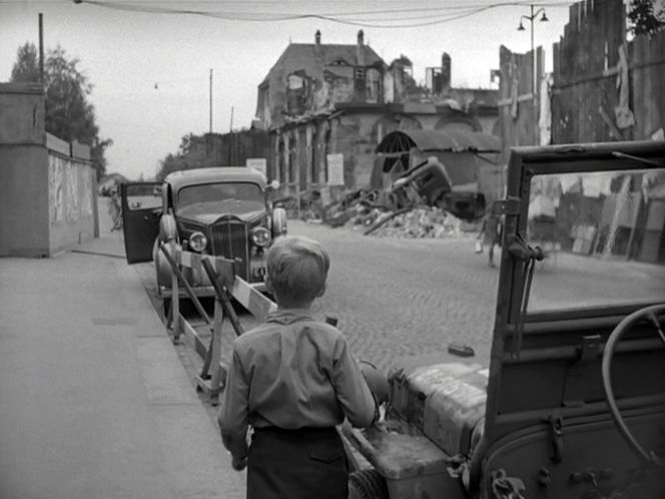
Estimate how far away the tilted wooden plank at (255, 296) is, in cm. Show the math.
Edge pixels: (235, 277), (275, 310)
Actual size ≈ 33.5 cm
Size in the image = √((275 - 235)² + (310 - 277)²) = 52 px
Focal length ≈ 950 px
Distance = focal length × actual size / size in the image = 950 × 33.5 / 52 = 612.0 cm
